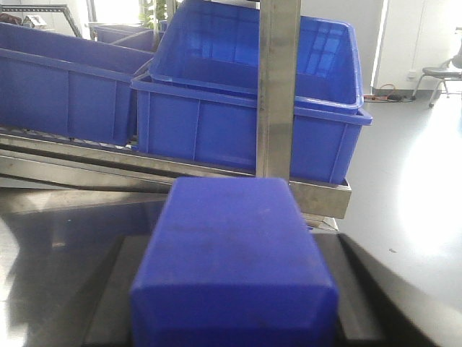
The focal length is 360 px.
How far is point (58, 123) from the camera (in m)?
0.79
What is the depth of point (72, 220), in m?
0.60
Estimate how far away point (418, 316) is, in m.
0.07
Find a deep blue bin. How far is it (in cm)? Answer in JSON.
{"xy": [233, 274], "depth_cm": 7.3}
